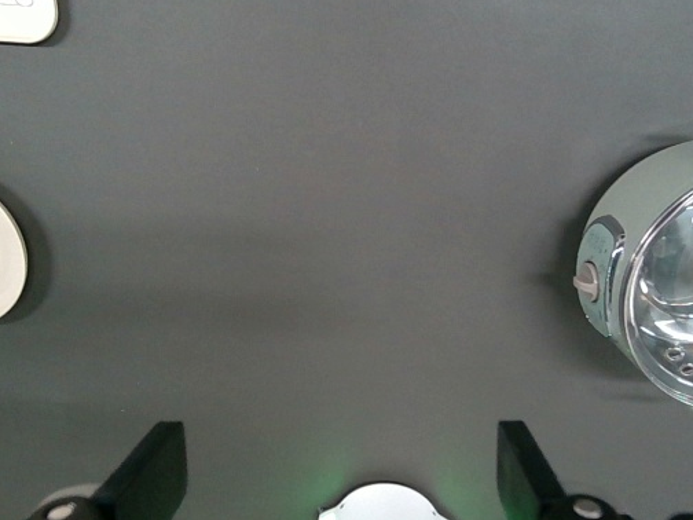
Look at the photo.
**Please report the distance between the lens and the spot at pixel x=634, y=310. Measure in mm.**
475 mm

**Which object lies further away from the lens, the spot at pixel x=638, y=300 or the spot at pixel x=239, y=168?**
The spot at pixel x=239, y=168

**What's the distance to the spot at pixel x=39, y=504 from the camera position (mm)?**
797 mm

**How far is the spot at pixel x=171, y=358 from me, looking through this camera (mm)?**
690 mm

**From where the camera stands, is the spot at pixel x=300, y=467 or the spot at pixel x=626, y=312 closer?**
The spot at pixel x=626, y=312

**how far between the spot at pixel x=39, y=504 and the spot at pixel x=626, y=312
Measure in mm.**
836 mm

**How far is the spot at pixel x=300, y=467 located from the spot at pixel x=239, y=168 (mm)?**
411 mm

